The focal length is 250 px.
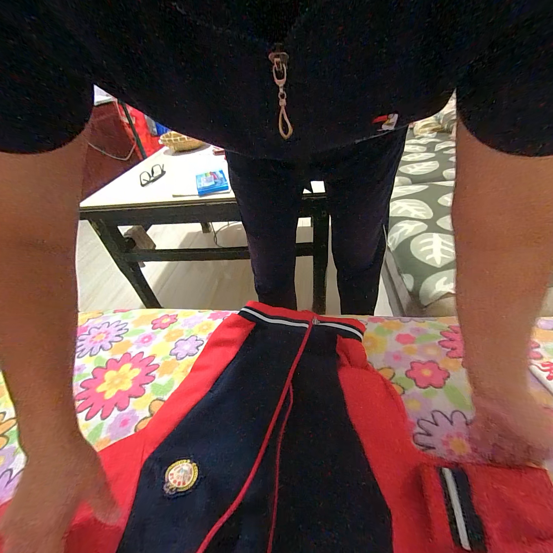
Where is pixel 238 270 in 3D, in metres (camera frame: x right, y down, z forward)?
(-0.213, -0.036, 1.410)

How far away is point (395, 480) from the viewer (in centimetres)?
32.0

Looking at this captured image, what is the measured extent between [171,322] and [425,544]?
56.0 centimetres

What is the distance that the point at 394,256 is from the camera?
80.8 cm

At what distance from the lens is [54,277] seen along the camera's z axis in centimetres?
26.9

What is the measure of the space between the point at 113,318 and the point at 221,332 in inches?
13.09

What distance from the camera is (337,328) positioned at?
482mm

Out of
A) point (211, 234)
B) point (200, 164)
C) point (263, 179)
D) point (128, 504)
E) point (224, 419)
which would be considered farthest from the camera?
point (211, 234)

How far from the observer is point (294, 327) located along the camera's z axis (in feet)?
1.612

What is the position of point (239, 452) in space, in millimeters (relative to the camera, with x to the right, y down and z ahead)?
(-55, 261, 371)

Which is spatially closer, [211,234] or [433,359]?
[433,359]

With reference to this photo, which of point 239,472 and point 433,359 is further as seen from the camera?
point 433,359

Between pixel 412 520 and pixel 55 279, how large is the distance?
0.489 meters

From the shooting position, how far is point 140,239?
1.043 metres

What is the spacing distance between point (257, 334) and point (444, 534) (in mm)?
359

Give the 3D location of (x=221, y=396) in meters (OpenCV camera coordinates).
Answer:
(-0.095, 0.206, 0.431)

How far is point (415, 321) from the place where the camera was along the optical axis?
1.741 ft

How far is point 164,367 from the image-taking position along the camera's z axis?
504 millimetres

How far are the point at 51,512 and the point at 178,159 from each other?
1.064m

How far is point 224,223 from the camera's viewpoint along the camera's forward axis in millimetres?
1732

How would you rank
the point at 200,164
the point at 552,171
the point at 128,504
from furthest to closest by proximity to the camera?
the point at 200,164, the point at 128,504, the point at 552,171

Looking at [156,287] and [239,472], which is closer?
[239,472]

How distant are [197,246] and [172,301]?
1.723ft
